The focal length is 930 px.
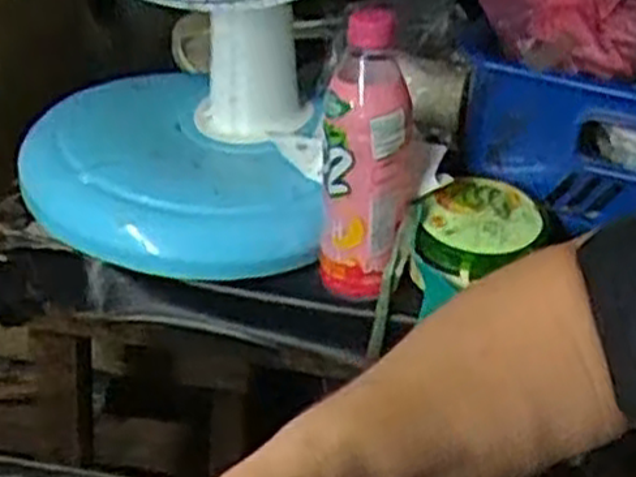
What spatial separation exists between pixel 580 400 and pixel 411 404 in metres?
0.080

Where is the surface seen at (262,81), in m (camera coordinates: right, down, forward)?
(-0.048, -0.135, 0.796)

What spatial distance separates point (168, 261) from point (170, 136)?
133 mm

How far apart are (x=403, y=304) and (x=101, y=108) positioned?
316mm

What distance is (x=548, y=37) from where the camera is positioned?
0.695 meters

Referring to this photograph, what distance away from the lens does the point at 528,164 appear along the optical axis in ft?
2.316

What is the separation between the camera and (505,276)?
401 mm

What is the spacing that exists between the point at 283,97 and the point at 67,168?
0.217 meters

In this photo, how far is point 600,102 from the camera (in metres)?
0.666

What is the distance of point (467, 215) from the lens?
0.680m

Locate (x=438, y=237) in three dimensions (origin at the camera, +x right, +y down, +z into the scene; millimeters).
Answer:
(87, 0, 665)

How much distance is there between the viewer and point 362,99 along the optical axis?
611 mm

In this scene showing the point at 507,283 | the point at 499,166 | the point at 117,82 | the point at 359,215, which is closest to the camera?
the point at 507,283

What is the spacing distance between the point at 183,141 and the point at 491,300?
1.443ft

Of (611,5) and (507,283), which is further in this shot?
(611,5)

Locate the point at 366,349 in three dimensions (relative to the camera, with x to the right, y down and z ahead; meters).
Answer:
(0.036, 0.083, 0.691)

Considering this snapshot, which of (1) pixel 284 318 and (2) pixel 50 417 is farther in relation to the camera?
(2) pixel 50 417

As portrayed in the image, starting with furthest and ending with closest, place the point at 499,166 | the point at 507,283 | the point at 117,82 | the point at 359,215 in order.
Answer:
the point at 117,82, the point at 499,166, the point at 359,215, the point at 507,283

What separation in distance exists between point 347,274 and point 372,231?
1.61 inches

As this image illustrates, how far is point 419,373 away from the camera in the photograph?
349mm

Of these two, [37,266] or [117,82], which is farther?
[117,82]

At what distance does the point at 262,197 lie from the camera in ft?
2.364

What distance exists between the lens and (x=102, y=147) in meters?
0.744
